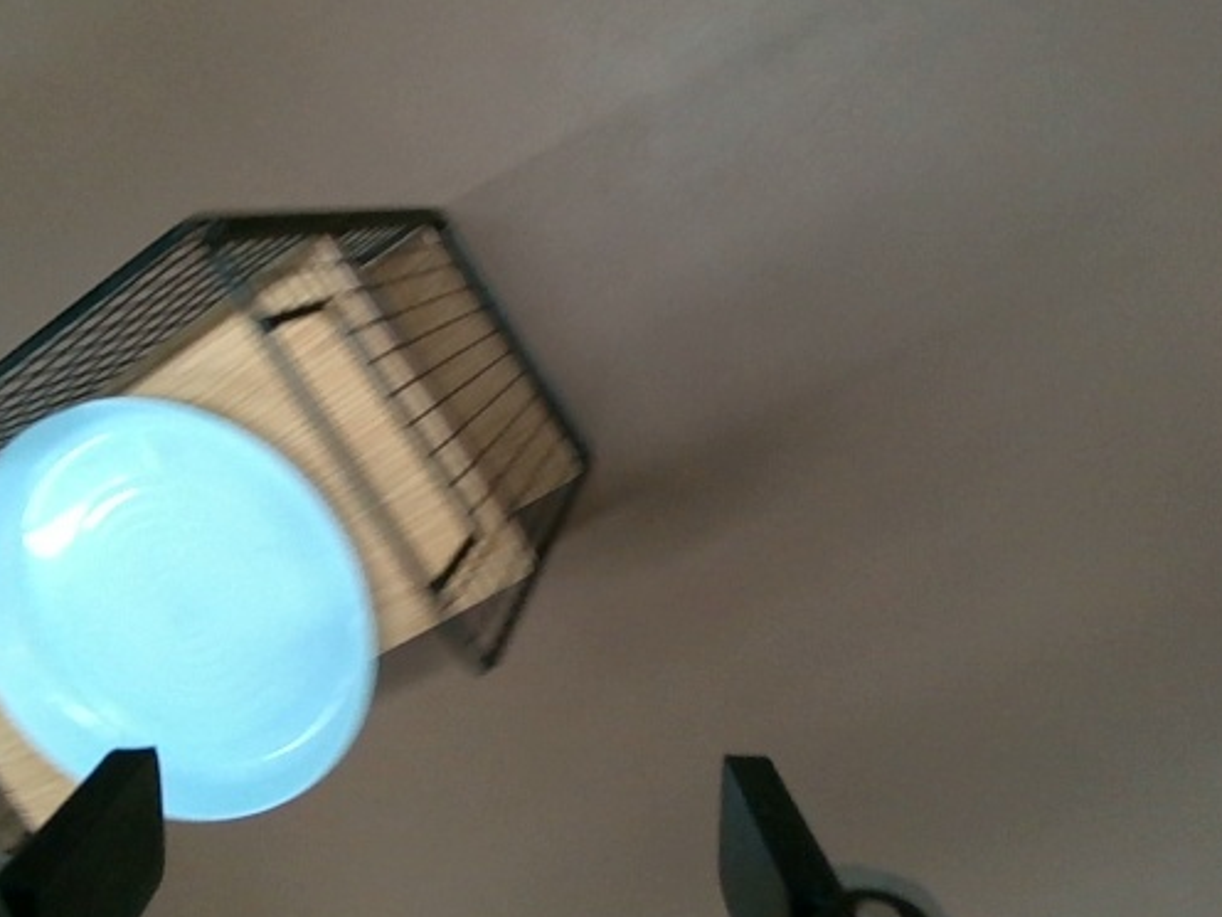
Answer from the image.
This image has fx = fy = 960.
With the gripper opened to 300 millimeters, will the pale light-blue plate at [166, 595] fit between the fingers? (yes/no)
yes
